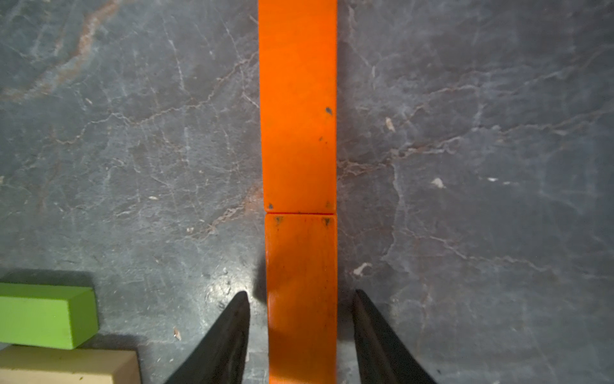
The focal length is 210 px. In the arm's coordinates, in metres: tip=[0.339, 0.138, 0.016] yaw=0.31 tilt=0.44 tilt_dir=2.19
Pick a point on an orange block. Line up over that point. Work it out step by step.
Orange block: at (299, 236)
Where the gripper would land: (303, 308)
Offset right in the image ≈ -0.001 m
Offset up in the image ≈ 0.033 m
Image right, in the arm's axes = (cos(yaw), sin(yaw)) = (cos(0.31), sin(0.31)) = (0.952, 0.305)
Image up, in the arm's axes = (-sin(yaw), cos(yaw)) = (-0.305, 0.952)
Move = offset right × image right + offset up × image up = -0.001 × (0.952, 0.305) + 0.033 × (-0.305, 0.952) = (-0.011, 0.031) m
Target = tip + move = (0.339, 0.138) + (-0.011, 0.031) = (0.328, 0.169) m
Distance to move = √((-0.011)² + 0.031²) = 0.033 m
Already lined up (within 0.02 m)? 0.033 ≥ 0.02, so no
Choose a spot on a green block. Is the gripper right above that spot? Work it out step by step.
Green block: at (48, 315)
Where the gripper would land: (303, 308)
Offset right in the image ≈ -0.131 m
Offset up in the image ≈ -0.014 m
Image right, in the arm's axes = (cos(yaw), sin(yaw)) = (cos(0.31), sin(0.31)) = (0.952, 0.305)
Image up, in the arm's axes = (-sin(yaw), cos(yaw)) = (-0.305, 0.952)
Move = offset right × image right + offset up × image up = -0.131 × (0.952, 0.305) + (-0.014) × (-0.305, 0.952) = (-0.120, -0.053) m
Target = tip + move = (0.339, 0.138) + (-0.120, -0.053) = (0.219, 0.085) m
Distance to move = √((-0.120)² + (-0.053)²) = 0.131 m
Lined up (within 0.02 m)? 0.131 ≥ 0.02, so no
